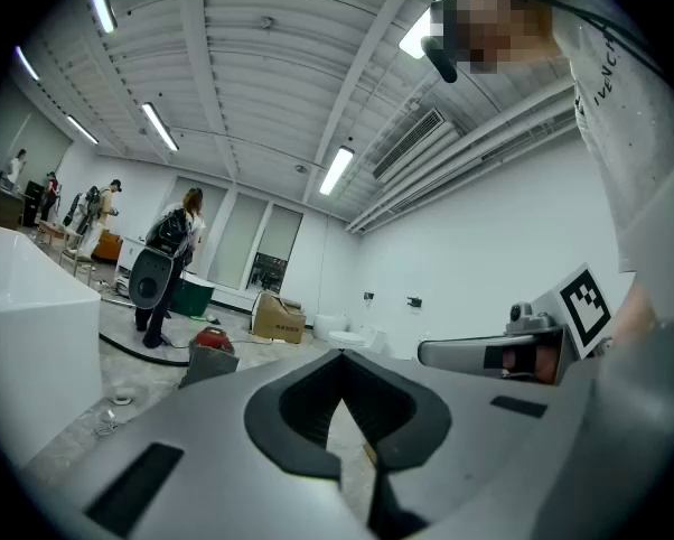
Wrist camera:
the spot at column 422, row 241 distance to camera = 214.8 cm
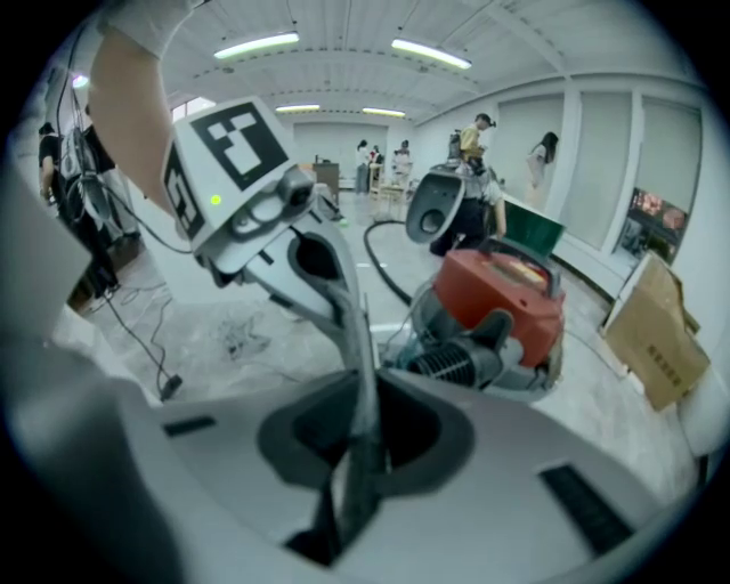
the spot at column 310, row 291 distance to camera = 13.5 cm
